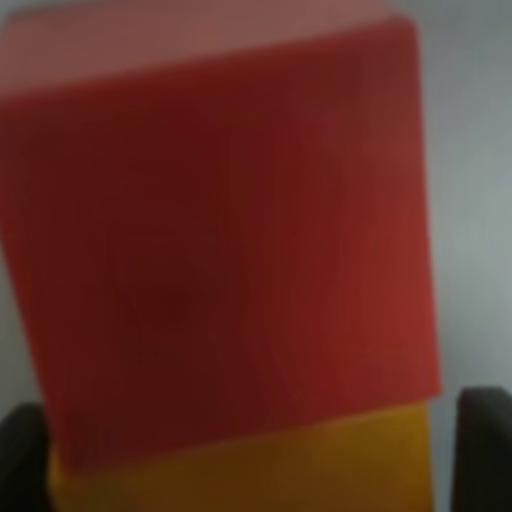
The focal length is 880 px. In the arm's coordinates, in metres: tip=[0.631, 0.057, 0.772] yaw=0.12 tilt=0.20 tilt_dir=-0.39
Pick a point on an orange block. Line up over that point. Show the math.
Orange block: at (242, 486)
Where the gripper would land: (250, 446)
Error right in the picture ≈ -0.003 m
Error up in the picture ≈ 0.007 m, ignoring height (the point only appears below the landing spot because of the viewpoint)
Picture right, in the arm's axes = (cos(yaw), sin(yaw)) = (cos(0.12), sin(0.12)) = (0.993, 0.120)
Picture up, in the arm's axes = (-sin(yaw), cos(yaw)) = (-0.120, 0.993)
Move = error right × picture right + error up × picture up = -0.003 × (0.993, 0.120) + 0.007 × (-0.120, 0.993) = (-0.004, 0.007) m
Goal = tip + move = (0.631, 0.057) + (-0.004, 0.007) = (0.627, 0.064) m
Distance to move = √((-0.004)² + 0.007²) = 0.008 m
Already lined up (within 0.02 m)? 0.008 < 0.02, so yes
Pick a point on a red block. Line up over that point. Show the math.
Red block: at (206, 215)
Where the gripper would land: (250, 446)
Error right in the picture ≈ -0.008 m
Error up in the picture ≈ 0.043 m
Picture right, in the arm's axes = (cos(yaw), sin(yaw)) = (cos(0.12), sin(0.12)) = (0.993, 0.120)
Picture up, in the arm's axes = (-sin(yaw), cos(yaw)) = (-0.120, 0.993)
Move = error right × picture right + error up × picture up = -0.008 × (0.993, 0.120) + 0.043 × (-0.120, 0.993) = (-0.013, 0.042) m
Goal = tip + move = (0.631, 0.057) + (-0.013, 0.042) = (0.618, 0.099) m
Distance to move = √((-0.013)² + 0.042²) = 0.044 m
Already lined up (within 0.02 m)? 0.044 ≥ 0.02, so no
